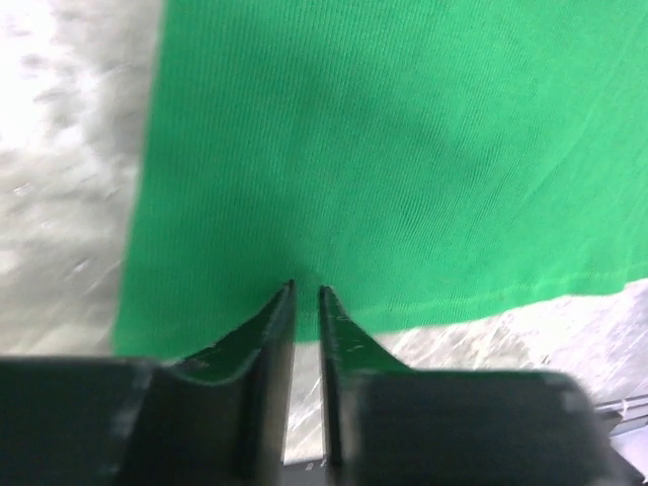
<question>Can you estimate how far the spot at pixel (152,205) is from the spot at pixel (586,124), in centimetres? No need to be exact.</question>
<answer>The distance is about 20 centimetres.</answer>
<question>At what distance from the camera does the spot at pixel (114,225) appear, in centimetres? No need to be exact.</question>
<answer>It's about 12 centimetres away.</answer>
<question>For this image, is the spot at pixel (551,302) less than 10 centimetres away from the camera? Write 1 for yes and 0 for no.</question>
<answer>0</answer>
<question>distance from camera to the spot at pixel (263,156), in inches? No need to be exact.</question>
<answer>Estimated at 5 inches.</answer>
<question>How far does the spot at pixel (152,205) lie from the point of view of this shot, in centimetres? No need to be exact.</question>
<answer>Depth: 12 centimetres.</answer>
